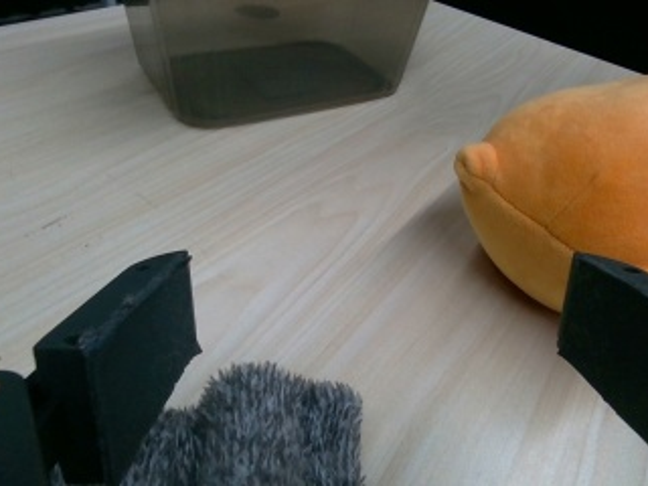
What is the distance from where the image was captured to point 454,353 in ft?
0.659

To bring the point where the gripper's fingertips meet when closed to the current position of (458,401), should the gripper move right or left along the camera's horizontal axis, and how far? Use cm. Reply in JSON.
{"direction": "right", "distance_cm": 4.4}

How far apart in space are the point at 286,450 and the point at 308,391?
0.029 meters

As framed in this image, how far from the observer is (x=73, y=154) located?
0.273 meters

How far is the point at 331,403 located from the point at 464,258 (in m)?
0.127

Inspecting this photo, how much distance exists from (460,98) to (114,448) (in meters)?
0.395

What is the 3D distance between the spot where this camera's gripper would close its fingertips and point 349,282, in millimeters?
112

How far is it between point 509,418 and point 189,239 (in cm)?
17.4

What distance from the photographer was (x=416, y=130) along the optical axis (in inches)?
13.47

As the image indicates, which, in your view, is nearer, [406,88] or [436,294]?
[436,294]

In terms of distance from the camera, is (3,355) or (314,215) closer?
(3,355)

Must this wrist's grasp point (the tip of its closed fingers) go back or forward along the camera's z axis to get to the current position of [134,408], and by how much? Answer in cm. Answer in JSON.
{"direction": "back", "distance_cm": 4.1}

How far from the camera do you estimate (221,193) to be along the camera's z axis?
0.263m

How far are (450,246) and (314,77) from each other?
0.161 metres

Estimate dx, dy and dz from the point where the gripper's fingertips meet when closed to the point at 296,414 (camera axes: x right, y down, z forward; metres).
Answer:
(-0.023, 0.051, 0.038)

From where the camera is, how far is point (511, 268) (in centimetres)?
20.5

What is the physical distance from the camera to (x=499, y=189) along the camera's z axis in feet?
0.630

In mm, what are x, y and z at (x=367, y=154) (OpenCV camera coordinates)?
(31, -62, 309)

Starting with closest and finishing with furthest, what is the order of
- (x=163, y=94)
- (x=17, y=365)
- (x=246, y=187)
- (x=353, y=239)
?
(x=17, y=365) < (x=353, y=239) < (x=246, y=187) < (x=163, y=94)

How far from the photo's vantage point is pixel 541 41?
0.533m

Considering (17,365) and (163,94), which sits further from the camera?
(163,94)

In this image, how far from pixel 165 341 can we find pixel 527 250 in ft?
0.525

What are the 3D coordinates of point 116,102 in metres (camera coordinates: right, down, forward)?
(-0.150, -0.102, 0.322)

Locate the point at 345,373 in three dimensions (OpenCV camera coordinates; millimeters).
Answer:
(9, 56, 188)

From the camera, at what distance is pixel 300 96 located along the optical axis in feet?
1.068

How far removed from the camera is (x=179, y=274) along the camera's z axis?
9.0 cm

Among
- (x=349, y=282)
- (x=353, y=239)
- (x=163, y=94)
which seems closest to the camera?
(x=349, y=282)
